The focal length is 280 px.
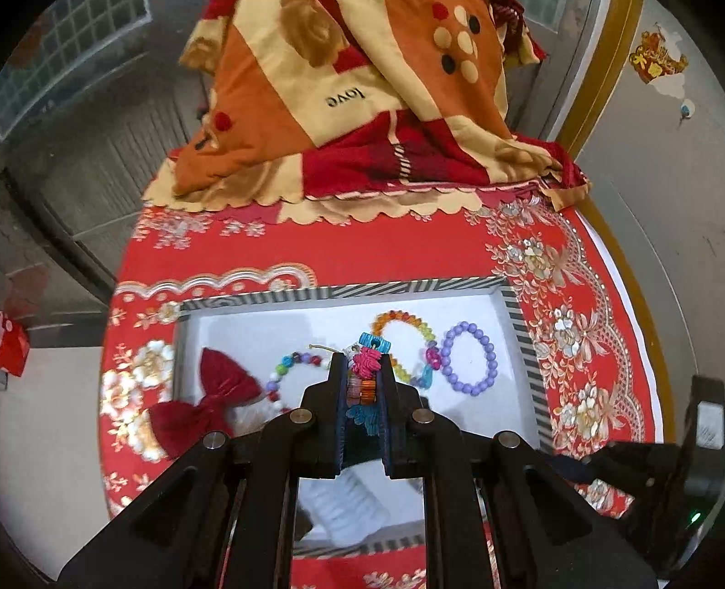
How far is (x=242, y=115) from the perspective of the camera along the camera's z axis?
0.993 feet

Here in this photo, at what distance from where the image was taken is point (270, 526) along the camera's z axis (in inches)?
1.54

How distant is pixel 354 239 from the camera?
0.32 m

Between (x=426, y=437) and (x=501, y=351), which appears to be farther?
(x=501, y=351)

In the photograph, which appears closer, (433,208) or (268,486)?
(268,486)

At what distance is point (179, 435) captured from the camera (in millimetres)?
165

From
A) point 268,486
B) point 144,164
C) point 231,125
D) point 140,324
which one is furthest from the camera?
point 144,164

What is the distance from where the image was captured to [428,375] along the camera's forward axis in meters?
0.24

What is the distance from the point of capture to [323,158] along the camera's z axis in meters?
0.33

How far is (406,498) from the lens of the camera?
0.638 feet

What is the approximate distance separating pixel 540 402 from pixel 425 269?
0.614ft

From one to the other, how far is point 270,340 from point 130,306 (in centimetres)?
19.2

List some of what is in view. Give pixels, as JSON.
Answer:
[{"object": "woven charm", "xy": [365, 386]}]

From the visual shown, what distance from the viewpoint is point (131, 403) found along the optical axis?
20.4 cm

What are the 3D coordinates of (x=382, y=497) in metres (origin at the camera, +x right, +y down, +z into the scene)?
(0.018, 0.174, 0.194)

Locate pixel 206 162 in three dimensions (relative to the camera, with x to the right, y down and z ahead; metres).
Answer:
(-0.227, -0.194, 0.333)

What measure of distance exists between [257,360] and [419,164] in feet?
1.06

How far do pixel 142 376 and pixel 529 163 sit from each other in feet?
2.02
